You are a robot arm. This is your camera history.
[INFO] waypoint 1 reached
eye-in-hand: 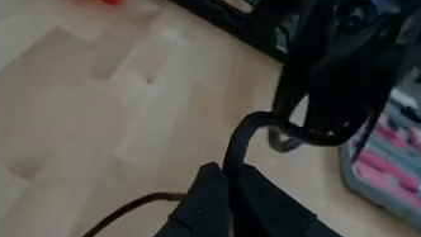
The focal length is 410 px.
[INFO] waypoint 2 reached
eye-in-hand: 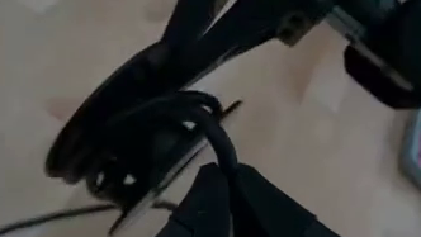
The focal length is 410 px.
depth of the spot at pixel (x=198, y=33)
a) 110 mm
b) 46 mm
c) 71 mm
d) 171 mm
d
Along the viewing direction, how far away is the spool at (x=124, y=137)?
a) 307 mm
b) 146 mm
b
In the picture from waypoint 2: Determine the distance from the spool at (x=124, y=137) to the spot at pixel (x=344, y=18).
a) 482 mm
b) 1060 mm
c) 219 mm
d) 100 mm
d
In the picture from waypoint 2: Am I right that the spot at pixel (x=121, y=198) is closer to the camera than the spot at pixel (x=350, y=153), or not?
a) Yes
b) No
a
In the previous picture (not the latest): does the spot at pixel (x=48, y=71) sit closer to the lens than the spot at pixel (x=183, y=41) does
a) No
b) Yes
b
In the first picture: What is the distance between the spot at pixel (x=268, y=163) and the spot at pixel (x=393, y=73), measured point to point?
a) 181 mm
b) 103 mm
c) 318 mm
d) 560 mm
c
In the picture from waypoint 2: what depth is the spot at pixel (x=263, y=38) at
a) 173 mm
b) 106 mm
a
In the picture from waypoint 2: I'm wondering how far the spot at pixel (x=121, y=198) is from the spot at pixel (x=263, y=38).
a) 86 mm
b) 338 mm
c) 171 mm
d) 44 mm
a
